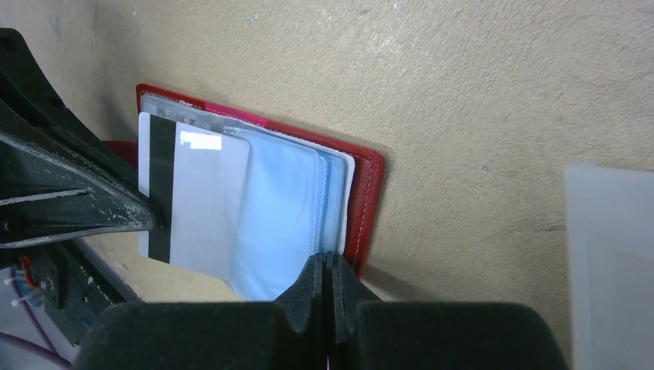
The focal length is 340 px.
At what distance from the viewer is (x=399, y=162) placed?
0.130 metres

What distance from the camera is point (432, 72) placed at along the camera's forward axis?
0.115m

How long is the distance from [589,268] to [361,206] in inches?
3.20

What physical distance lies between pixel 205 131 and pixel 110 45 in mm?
116

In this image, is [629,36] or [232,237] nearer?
[629,36]

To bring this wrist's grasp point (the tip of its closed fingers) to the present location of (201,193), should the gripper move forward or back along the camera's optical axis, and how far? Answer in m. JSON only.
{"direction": "forward", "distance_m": 0.018}

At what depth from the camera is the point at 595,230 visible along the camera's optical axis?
7.1 cm

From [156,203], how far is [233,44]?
0.292ft

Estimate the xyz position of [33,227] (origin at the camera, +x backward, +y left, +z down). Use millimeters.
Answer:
(-170, 154, 19)

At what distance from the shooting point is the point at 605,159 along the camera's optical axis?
96 millimetres

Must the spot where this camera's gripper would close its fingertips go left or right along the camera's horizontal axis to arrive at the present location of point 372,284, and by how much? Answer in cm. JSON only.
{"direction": "right", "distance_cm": 1.9}

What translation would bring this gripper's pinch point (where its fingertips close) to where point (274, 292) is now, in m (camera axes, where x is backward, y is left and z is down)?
(-0.024, 0.028, 0.027)

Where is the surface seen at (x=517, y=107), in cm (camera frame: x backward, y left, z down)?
(-10.5, -5.8, -2.6)

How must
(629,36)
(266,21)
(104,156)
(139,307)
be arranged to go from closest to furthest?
(139,307)
(629,36)
(266,21)
(104,156)

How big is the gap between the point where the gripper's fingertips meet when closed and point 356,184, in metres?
0.032

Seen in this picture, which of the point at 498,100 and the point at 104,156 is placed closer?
the point at 498,100

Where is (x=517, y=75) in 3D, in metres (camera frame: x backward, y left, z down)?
(-0.103, -0.057, -0.035)

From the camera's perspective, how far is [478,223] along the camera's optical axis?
0.393 ft

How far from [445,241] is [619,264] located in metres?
0.062

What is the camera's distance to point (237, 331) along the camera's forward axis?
3.2 centimetres

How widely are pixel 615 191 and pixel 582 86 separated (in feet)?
0.150

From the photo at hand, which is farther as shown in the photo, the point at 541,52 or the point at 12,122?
the point at 12,122

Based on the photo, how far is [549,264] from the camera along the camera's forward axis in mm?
111

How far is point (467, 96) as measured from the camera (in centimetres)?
11.2

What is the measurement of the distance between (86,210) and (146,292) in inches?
4.98

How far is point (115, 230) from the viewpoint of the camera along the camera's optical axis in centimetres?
17.1

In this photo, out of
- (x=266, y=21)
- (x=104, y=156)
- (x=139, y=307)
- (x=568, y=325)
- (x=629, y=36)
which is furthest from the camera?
(x=104, y=156)
